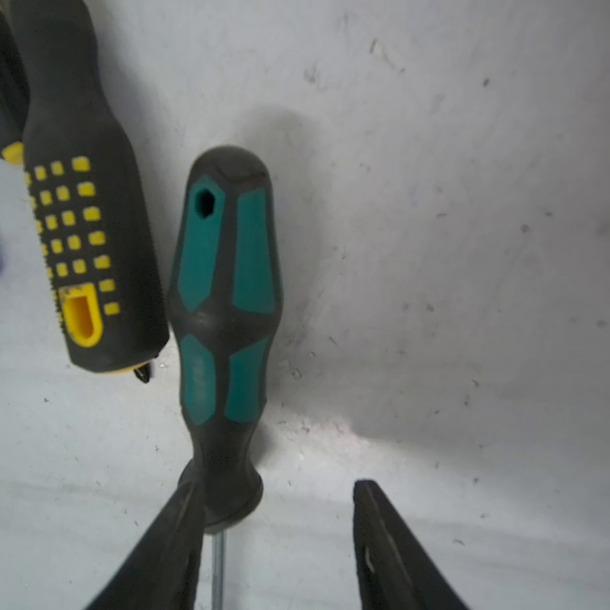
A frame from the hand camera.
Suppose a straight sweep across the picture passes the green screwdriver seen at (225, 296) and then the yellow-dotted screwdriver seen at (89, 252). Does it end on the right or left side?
left
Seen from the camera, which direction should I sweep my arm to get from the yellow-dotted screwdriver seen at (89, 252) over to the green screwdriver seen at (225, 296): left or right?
right
